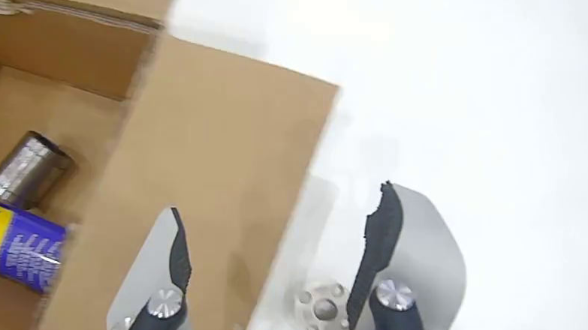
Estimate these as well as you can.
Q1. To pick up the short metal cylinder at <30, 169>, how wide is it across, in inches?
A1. About 2.1 inches

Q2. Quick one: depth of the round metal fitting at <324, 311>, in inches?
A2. About 13.1 inches

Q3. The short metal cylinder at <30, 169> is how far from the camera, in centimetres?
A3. About 36.1 centimetres

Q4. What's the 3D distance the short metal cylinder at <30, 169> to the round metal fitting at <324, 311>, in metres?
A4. About 0.324 metres

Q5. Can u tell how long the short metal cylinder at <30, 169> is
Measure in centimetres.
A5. About 7.8 centimetres

